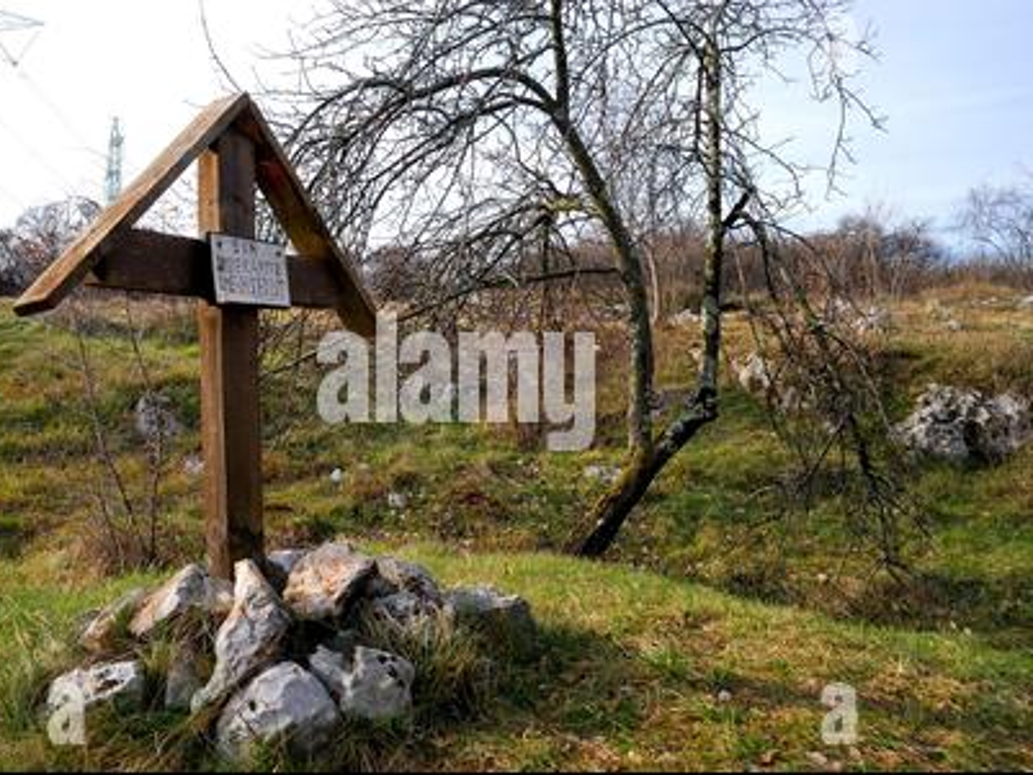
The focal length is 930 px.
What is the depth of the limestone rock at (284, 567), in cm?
422.5
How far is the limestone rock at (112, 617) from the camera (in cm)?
375.2
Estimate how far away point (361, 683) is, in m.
3.34
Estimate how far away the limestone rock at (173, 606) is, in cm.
372.1
